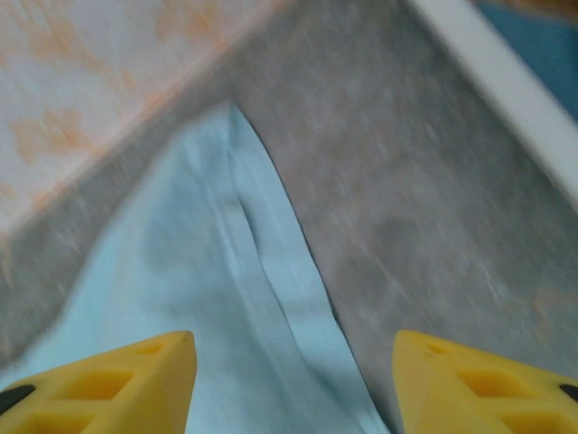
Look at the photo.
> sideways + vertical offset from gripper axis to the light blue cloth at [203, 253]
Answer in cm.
To center the light blue cloth at [203, 253] on the tool axis, the gripper moves 6.7 cm left and 7.0 cm down.
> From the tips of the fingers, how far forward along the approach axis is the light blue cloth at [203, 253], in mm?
157 mm in the pointing direction.
